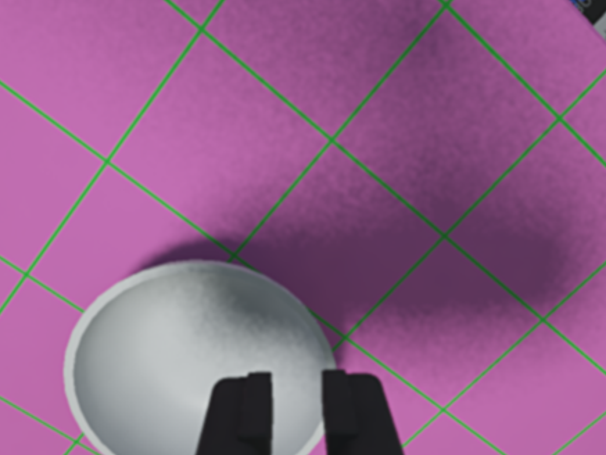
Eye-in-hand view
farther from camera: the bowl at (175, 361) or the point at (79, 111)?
the bowl at (175, 361)
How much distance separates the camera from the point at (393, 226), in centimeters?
roughly 17.9cm
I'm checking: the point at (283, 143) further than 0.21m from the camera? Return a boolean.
false
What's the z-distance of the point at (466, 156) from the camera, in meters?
roughly 0.171m
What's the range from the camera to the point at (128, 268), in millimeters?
roughly 181mm
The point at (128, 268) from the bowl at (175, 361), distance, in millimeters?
roughly 42mm
